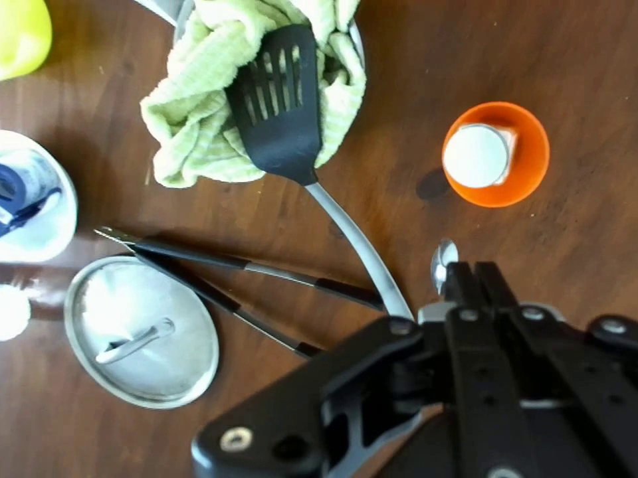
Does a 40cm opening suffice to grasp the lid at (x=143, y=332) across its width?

Yes

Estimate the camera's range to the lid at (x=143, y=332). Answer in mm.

About 559mm.

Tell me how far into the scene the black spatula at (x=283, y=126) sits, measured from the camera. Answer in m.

Around 0.367m.

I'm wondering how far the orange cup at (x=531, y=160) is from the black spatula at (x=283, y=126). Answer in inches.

It's about 7.4in.

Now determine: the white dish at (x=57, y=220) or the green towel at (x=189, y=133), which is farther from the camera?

The white dish is farther.

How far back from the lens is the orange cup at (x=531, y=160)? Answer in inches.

14.4in or so.

